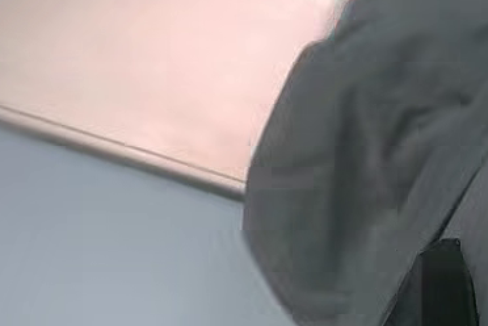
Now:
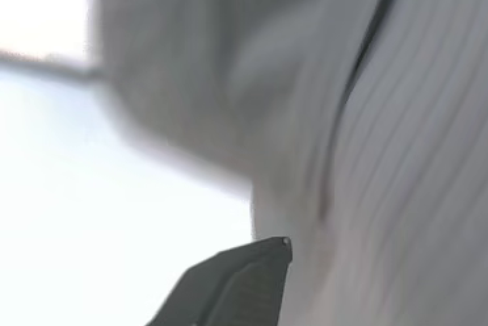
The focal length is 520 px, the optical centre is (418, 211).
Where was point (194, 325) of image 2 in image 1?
on the gripper
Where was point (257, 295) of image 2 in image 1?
on the gripper
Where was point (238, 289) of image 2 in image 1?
on the gripper
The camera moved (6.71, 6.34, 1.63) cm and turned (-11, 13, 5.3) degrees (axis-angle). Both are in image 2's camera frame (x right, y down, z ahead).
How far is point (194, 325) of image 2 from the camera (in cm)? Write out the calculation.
Same point in image 1: it moves with the camera, so can't triangulate
Depth by eye ≈ 6.6 cm
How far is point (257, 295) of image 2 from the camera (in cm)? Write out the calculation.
Same point in image 1: it moves with the camera, so can't triangulate
Depth by eye ≈ 8.5 cm
